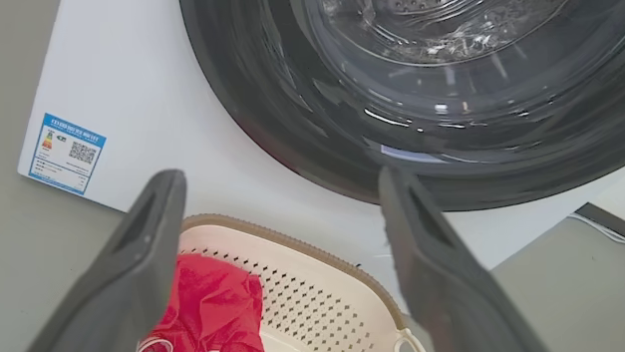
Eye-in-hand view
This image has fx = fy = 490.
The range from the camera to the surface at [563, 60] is 46 centimeters.
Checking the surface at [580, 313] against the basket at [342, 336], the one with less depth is the basket at [342, 336].
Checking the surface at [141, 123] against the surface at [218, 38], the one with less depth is the surface at [218, 38].
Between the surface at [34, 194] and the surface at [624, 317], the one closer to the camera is the surface at [34, 194].
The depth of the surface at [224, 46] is 41 centimeters.
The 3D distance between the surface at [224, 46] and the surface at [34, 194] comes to 35 centimeters.
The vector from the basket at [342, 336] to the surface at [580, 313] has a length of 69 centimeters.
